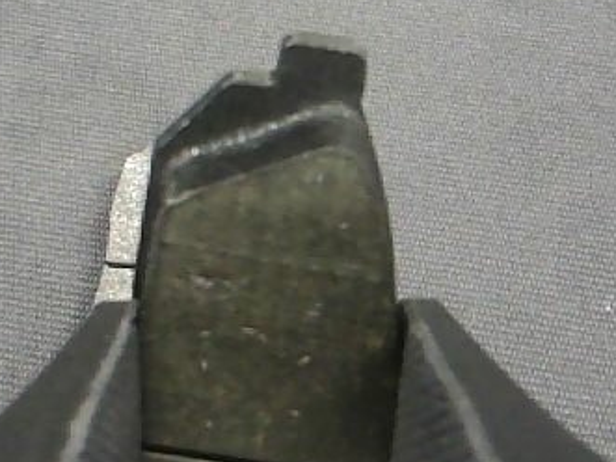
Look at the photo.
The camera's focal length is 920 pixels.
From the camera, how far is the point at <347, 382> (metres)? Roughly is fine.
About 0.12 metres.
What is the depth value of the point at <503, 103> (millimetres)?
About 339 millimetres.
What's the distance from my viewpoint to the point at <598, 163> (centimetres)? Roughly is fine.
About 33 centimetres.
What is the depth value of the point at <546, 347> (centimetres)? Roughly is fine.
About 30 centimetres.
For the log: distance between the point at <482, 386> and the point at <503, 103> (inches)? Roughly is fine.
About 10 inches.
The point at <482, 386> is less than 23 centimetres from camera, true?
Yep.
